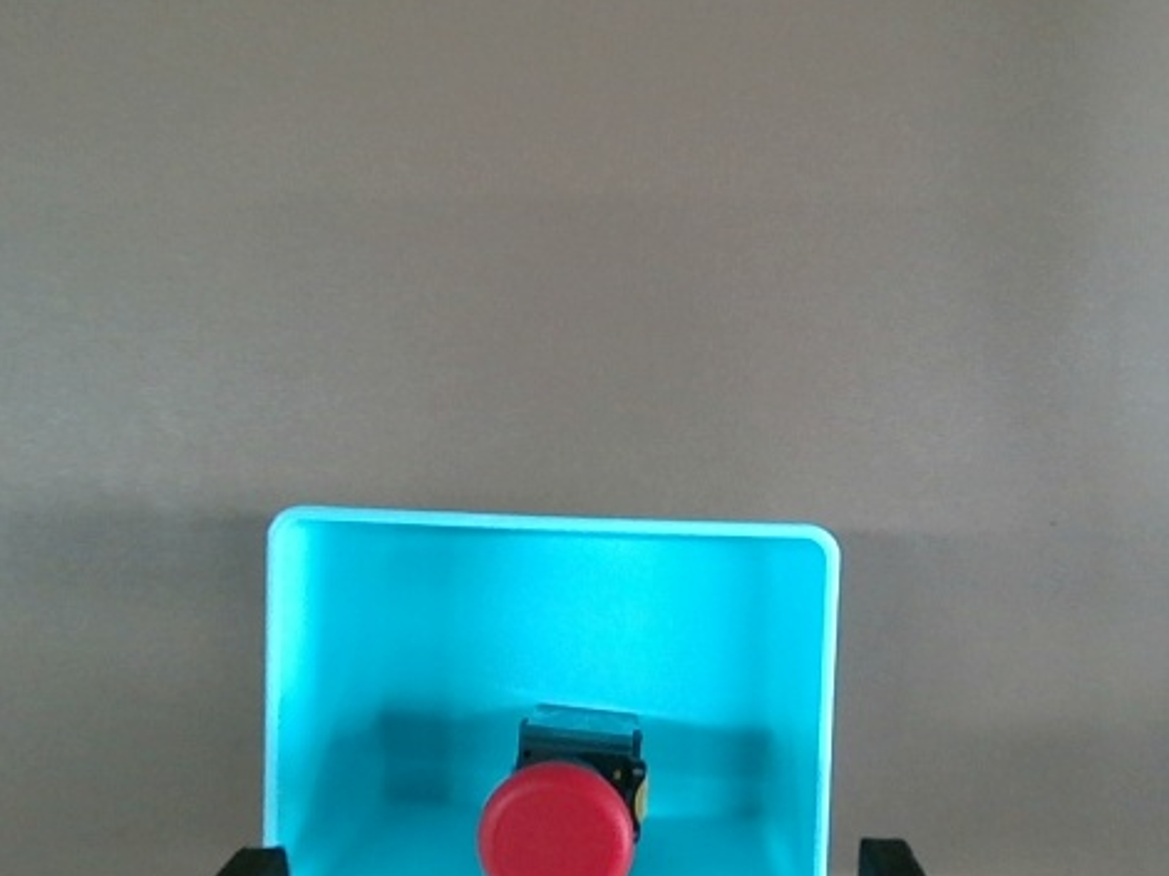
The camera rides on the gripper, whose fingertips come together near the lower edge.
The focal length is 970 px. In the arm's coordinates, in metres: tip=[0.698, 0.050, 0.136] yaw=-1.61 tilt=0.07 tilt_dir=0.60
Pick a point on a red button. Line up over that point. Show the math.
Red button: pixel (562, 837)
Where the gripper would land: (627, 679)
Gap right in the picture: about -0.012 m
Gap up in the picture: about -0.020 m
Picture right, in the arm's axes = (cos(yaw), sin(yaw)) = (cos(-1.61), sin(-1.61)) = (-0.039, -0.999)
Picture up, in the arm's axes = (-sin(yaw), cos(yaw)) = (0.999, -0.039)
Move = gap right * picture right + gap up * picture up = -0.012 * (-0.039, -0.999) + (-0.020) * (0.999, -0.039) = (-0.020, 0.013) m
Goal = tip + move = (0.698, 0.050) + (-0.020, 0.013) = (0.678, 0.063) m
Length of the move = sqrt((-0.020)^2 + 0.013^2) = 0.024 m
Lined up to begin with (within 0.02 m)? 0.024 >= 0.02, so no
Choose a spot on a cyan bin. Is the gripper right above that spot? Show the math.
Cyan bin: pixel (304, 715)
Where the gripper would land: (627, 679)
Gap right in the picture: about -0.083 m
Gap up in the picture: about 0.004 m
Picture right, in the arm's axes = (cos(yaw), sin(yaw)) = (cos(-1.61), sin(-1.61)) = (-0.039, -0.999)
Picture up, in the arm's axes = (-sin(yaw), cos(yaw)) = (0.999, -0.039)
Move = gap right * picture right + gap up * picture up = -0.083 * (-0.039, -0.999) + 0.004 * (0.999, -0.039) = (0.007, 0.083) m
Goal = tip + move = (0.698, 0.050) + (0.007, 0.083) = (0.705, 0.133) m
Length of the move = sqrt(0.007^2 + 0.083^2) = 0.083 m
Lined up (within 0.02 m)? 0.083 >= 0.02, so no
